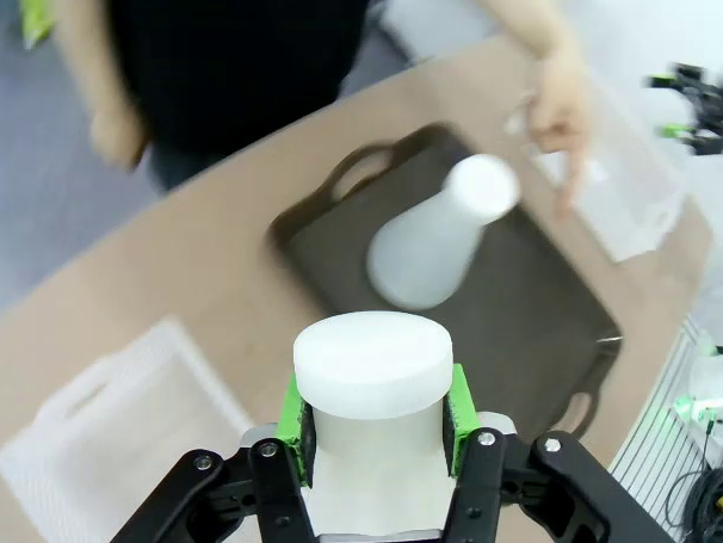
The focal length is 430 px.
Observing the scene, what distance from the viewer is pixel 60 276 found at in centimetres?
38.3

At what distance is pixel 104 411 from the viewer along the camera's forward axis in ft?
1.15

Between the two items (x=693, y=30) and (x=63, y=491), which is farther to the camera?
(x=693, y=30)

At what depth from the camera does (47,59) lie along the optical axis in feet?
4.48

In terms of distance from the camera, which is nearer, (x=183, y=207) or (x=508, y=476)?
(x=508, y=476)

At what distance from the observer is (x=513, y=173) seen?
0.58 meters

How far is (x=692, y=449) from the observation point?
67.9 centimetres

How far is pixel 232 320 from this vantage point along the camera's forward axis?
1.365 feet

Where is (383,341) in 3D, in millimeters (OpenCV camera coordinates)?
(7, 22, 132)

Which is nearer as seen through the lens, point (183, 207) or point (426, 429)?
point (426, 429)

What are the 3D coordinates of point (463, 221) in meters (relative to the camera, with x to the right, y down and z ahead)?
(0.080, -0.039, 0.332)

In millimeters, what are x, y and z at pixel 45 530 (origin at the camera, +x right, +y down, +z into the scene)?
(-309, 253, 284)

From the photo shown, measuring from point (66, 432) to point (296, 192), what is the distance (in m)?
0.36

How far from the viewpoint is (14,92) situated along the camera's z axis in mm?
1279

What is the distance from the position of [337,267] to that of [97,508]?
1.158ft

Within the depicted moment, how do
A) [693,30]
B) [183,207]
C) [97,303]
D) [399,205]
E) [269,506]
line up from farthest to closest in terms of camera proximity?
1. [693,30]
2. [399,205]
3. [183,207]
4. [97,303]
5. [269,506]

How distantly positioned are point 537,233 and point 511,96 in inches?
10.61

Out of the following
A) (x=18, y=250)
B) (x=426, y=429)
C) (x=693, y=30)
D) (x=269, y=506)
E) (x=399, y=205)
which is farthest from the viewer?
(x=18, y=250)

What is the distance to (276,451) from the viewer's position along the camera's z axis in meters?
0.10

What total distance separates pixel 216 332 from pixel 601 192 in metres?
0.52

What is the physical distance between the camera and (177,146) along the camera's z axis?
553 millimetres

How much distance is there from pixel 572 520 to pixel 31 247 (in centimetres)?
155.0

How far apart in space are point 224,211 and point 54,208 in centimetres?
116.2
